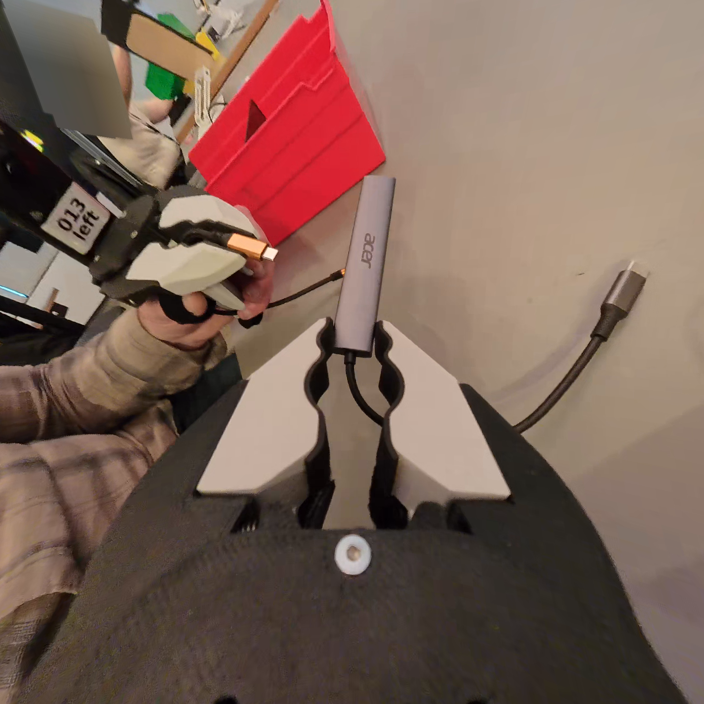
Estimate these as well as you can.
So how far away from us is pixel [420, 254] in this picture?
Its depth is about 23.6 cm.
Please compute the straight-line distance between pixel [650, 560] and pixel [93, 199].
About 36.9 cm apart.
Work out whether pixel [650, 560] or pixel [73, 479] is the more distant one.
Pixel [73, 479] lies farther out.
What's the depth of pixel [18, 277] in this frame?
About 345.7 cm.
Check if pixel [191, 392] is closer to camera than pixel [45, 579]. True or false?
false
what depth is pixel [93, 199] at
I'd say 21.5 cm.
